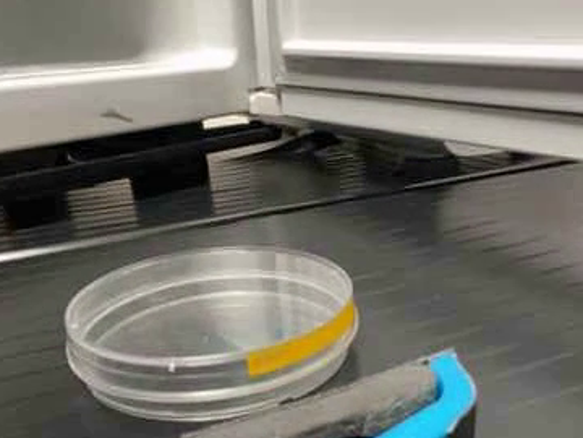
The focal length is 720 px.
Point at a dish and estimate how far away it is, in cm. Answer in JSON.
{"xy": [211, 330], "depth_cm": 25.0}
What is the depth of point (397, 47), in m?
0.383
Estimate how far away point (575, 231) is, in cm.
35.0
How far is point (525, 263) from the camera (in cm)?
31.3
